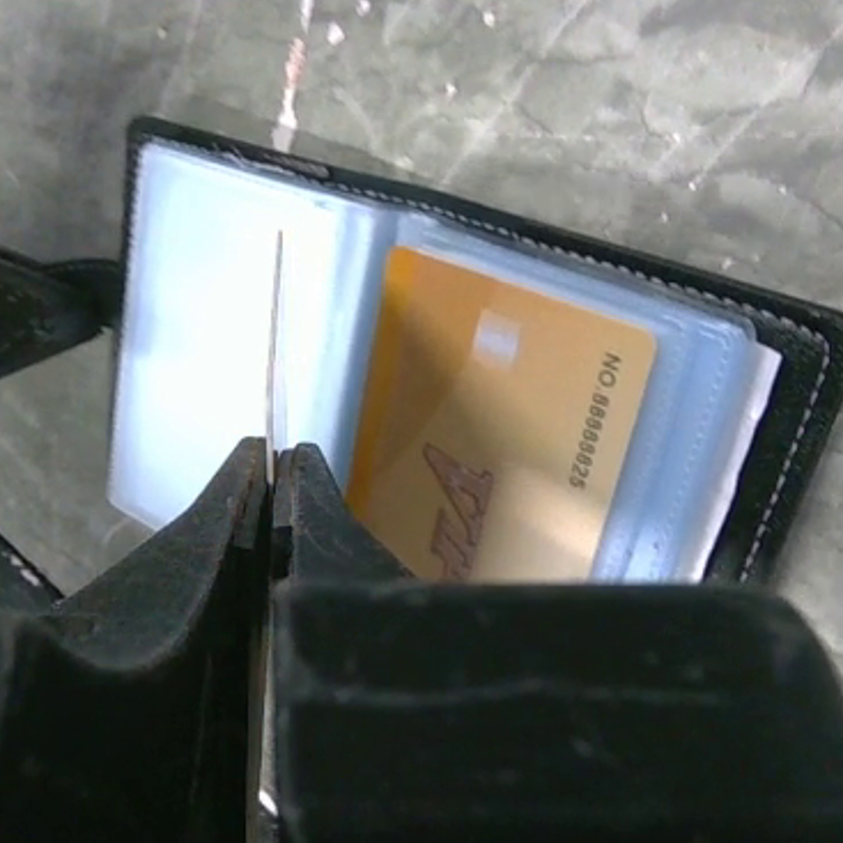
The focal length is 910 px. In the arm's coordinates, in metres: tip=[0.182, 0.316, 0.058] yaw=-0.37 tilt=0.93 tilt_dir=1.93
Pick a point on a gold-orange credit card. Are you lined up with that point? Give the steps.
Gold-orange credit card: pixel (499, 407)
Going straight down, the gripper lands at: (418, 406)
Error right in the picture ≈ 0.018 m
Error up in the picture ≈ 0.004 m
Picture right, in the arm's axes = (cos(yaw), sin(yaw)) = (cos(-0.37), sin(-0.37)) = (0.932, -0.362)
Picture up, in the arm's axes = (-sin(yaw), cos(yaw)) = (0.362, 0.932)
Move = error right × picture right + error up × picture up = 0.018 × (0.932, -0.362) + 0.004 × (0.362, 0.932) = (0.018, -0.003) m
Target = tip + move = (0.182, 0.316) + (0.018, -0.003) = (0.200, 0.313) m
Length of the move = √(0.018² + (-0.003)²) = 0.018 m
Lined up (within 0.02 m)? 0.018 < 0.02, so yes
